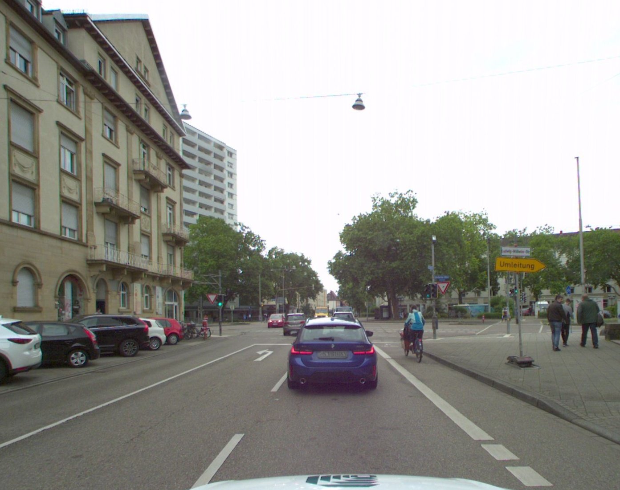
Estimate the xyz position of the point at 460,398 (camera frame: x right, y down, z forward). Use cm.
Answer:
(269, 268, 725)

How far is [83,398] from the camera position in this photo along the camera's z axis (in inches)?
343

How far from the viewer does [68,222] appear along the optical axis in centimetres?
2495

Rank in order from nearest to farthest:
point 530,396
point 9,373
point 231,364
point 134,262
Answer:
1. point 530,396
2. point 9,373
3. point 231,364
4. point 134,262

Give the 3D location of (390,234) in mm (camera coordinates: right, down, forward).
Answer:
(12578, -1423, 66582)

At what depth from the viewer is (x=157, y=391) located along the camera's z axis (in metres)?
9.03

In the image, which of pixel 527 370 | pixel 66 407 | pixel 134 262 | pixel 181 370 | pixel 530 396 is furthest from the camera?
pixel 134 262

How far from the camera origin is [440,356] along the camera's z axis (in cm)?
1350

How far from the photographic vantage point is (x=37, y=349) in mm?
11626

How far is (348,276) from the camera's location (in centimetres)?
7667

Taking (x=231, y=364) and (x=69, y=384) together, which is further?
(x=231, y=364)

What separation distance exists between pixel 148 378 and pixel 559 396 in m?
9.65

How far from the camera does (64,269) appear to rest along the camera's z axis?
932 inches

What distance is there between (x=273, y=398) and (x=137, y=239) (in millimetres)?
28121

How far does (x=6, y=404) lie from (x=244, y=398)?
189 inches

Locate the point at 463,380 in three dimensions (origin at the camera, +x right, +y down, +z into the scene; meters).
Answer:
(3.48, 2.99, 9.23)

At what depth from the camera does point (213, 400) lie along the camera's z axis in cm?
773

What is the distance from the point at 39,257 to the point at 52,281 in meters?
1.47

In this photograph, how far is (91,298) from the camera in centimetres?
2584

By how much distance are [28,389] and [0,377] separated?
0.80 meters

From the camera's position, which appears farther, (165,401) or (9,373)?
(9,373)

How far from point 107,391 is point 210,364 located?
189 inches

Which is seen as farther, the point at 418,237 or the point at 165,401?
the point at 418,237
